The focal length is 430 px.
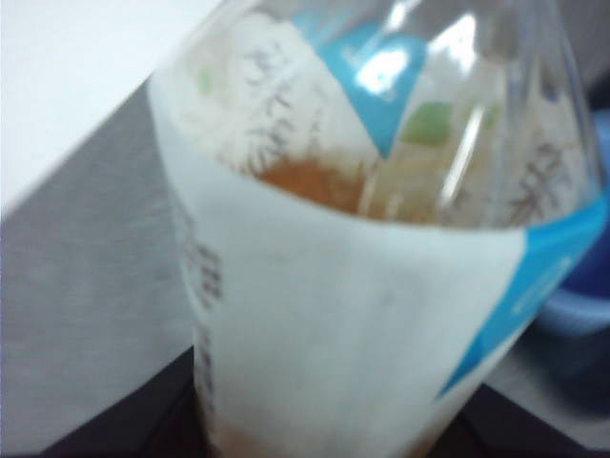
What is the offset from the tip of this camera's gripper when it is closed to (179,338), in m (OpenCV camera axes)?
(-0.120, 0.068, 0.266)

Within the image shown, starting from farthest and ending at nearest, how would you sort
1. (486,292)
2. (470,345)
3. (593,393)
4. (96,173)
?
(96,173)
(593,393)
(486,292)
(470,345)

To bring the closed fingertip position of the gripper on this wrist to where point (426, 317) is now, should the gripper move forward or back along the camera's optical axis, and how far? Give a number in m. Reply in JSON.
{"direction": "forward", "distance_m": 0.023}

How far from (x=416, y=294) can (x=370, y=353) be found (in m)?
0.079

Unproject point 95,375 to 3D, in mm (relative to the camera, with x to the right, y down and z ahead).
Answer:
(-208, 140, 419)

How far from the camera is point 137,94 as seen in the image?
0.554 meters

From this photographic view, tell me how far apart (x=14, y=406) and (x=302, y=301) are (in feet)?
1.468

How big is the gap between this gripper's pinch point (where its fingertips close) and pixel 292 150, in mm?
176

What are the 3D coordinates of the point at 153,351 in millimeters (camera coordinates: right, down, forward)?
(-144, 111, 397)

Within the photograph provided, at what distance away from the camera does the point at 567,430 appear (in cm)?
25.0

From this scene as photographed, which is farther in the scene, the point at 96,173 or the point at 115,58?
the point at 96,173

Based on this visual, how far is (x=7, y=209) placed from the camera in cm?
57.9

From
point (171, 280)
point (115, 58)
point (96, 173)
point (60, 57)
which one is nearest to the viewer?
point (171, 280)

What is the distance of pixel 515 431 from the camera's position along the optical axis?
70mm

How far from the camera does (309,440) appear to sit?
6.7 centimetres

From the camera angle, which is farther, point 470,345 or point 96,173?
point 96,173

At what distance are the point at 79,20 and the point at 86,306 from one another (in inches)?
12.04

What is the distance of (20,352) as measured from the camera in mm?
484

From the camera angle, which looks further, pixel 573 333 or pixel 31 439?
pixel 31 439

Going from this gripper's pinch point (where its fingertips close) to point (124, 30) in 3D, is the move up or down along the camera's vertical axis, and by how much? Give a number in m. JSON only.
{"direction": "up", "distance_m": 0.256}

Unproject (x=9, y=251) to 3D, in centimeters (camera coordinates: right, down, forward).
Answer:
(-40.1, 2.8, 57.5)

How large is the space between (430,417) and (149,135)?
0.515 m

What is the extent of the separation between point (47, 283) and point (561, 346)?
0.523 m

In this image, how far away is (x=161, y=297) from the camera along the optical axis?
1.371ft

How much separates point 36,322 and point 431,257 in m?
0.466

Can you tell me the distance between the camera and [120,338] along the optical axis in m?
0.422

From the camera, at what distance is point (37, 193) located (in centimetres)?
58.5
